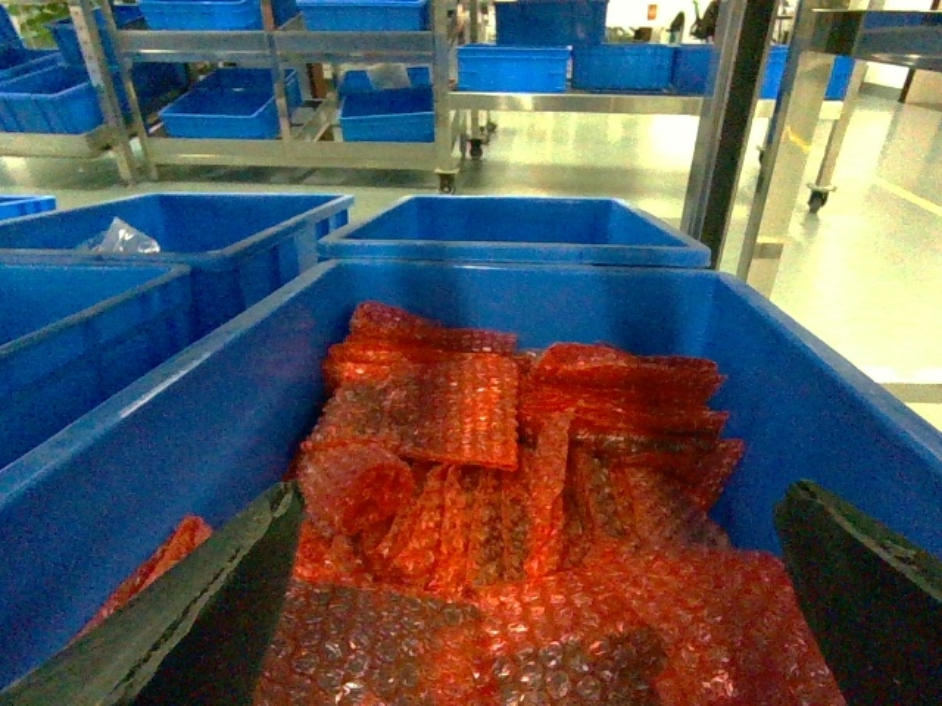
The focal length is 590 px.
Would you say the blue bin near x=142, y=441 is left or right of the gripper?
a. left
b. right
a
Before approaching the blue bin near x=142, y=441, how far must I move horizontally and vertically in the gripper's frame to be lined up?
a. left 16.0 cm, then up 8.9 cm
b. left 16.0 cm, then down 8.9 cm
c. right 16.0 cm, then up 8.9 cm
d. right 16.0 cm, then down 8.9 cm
b
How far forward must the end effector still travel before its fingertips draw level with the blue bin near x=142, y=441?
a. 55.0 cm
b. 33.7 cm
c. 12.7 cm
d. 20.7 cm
c
